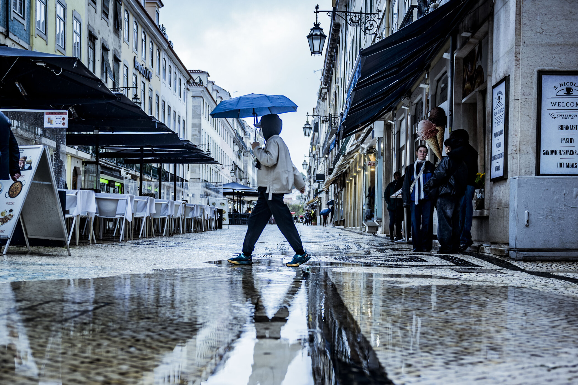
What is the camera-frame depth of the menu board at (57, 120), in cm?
935.9
